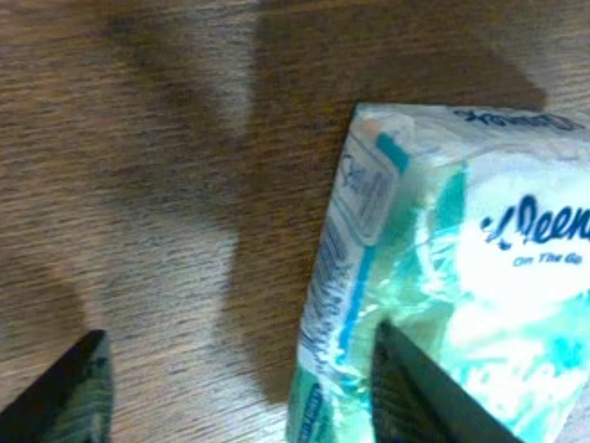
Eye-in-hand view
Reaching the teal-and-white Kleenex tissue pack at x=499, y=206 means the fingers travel 0.039m to the right, 0.026m up and 0.005m forward.
